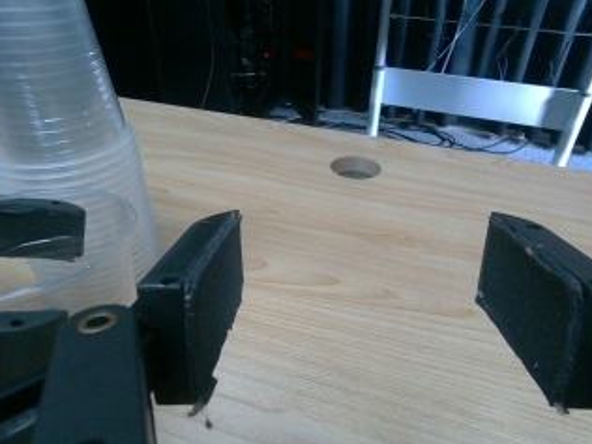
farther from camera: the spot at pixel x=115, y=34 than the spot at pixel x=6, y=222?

Yes.

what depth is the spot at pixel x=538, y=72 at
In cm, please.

173.0 centimetres.

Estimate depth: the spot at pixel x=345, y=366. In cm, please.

20.9 centimetres.

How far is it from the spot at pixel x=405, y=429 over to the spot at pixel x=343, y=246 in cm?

13.7 centimetres.

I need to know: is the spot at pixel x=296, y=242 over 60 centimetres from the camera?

No.

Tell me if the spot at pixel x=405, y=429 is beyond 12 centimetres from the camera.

Yes.

